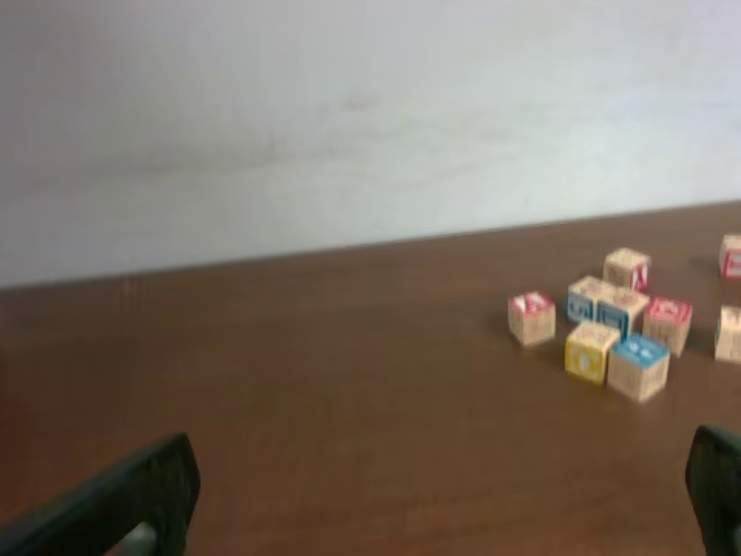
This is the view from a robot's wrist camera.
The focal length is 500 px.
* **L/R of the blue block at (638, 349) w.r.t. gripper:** right
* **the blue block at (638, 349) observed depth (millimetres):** 357
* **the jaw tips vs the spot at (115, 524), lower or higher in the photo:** higher
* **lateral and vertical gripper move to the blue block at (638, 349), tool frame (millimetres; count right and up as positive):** [138, -131]
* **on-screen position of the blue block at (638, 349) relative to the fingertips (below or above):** above
